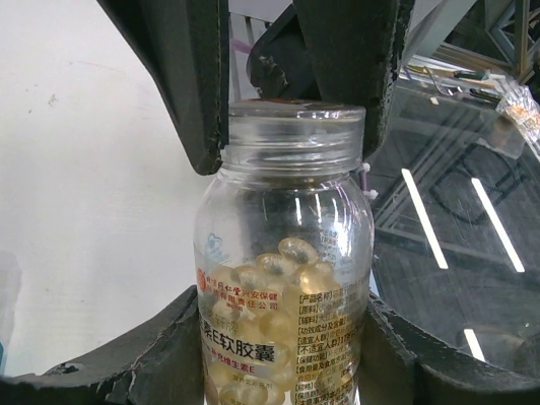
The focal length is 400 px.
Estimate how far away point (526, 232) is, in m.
0.50
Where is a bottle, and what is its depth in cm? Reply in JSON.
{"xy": [284, 246], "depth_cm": 9.4}
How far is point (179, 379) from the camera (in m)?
0.10
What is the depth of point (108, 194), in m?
0.33
